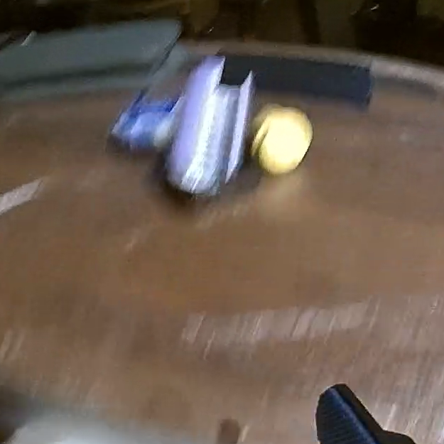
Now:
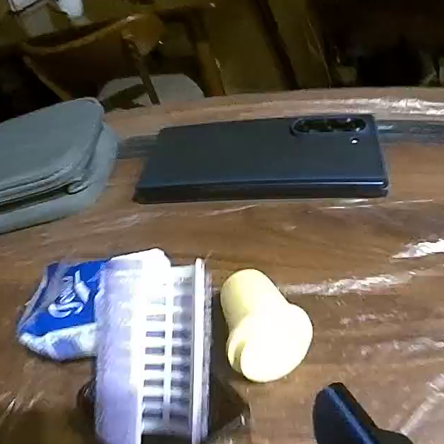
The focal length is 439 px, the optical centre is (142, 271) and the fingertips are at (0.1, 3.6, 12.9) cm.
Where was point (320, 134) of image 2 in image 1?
[329, 68]
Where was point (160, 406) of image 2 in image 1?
[210, 162]
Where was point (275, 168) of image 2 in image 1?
[293, 82]
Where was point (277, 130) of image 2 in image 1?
[300, 64]
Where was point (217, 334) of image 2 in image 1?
[249, 131]
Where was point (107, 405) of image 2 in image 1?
[179, 149]
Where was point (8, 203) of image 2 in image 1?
[104, 69]
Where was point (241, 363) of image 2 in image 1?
[260, 150]
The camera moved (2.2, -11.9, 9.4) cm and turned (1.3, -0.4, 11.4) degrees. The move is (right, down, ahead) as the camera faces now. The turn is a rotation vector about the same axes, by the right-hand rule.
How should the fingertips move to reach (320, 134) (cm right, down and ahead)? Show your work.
Same point in image 1: (329, 68)
Lens distortion: too large to triangulate
Estimated depth: about 25.1 cm
Right of the camera: about 11.2 cm
Down from the camera: about -8.6 cm
Offset = (right, down, depth) - fingertips = (11.2, -8.6, 25.1) - (0.1, 3.6, 12.9) = (11.1, -12.2, 12.2) cm
Between the fingers? no
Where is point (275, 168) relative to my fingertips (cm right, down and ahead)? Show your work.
Same point in image 1: (293, 82)
Lens distortion: too large to triangulate
Estimated depth: about 24.7 cm
Right of the camera: about 7.9 cm
Down from the camera: about -6.1 cm
Offset = (right, down, depth) - fingertips = (7.9, -6.1, 24.7) - (0.1, 3.6, 12.9) = (7.8, -9.7, 11.8) cm
Between the fingers? no
